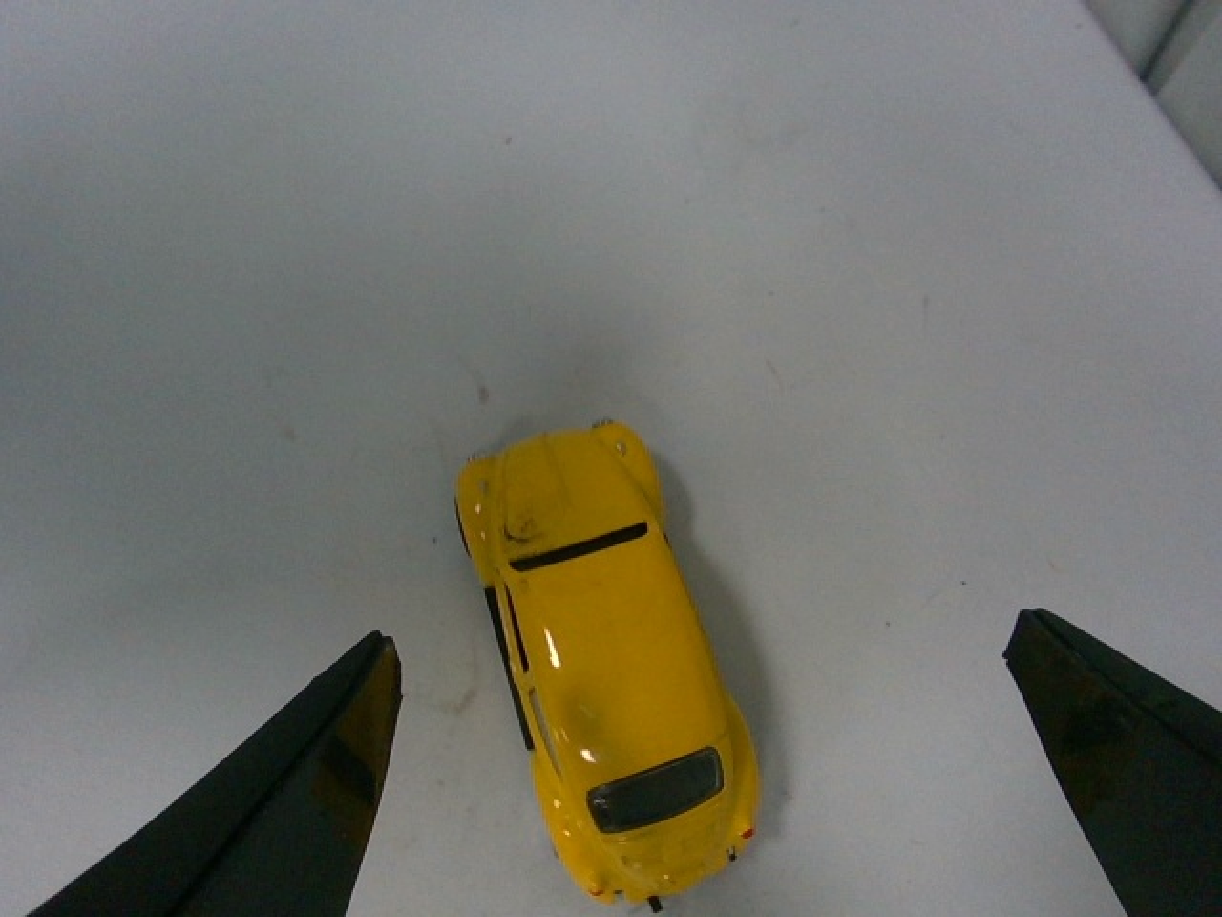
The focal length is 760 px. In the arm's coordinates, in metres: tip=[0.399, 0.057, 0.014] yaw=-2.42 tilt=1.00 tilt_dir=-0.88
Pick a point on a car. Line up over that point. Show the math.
Car: at (634, 726)
Where the gripper would land: (632, 712)
Error right in the image ≈ 0.000 m
Error up in the image ≈ -0.003 m
Image right, in the arm's axes = (cos(yaw), sin(yaw)) = (cos(-2.42), sin(-2.42)) = (-0.751, -0.661)
Image up, in the arm's axes = (-sin(yaw), cos(yaw)) = (0.661, -0.751)
Move = error right × image right + error up × image up = 0.000 × (-0.751, -0.661) + (-0.003) × (0.661, -0.751) = (-0.002, 0.002) m
Target = tip + move = (0.399, 0.057) + (-0.002, 0.002) = (0.397, 0.059) m
Distance to move = √((-0.002)² + 0.002²) = 0.003 m
Lined up to begin with (within 0.02 m)? 0.003 < 0.02, so yes
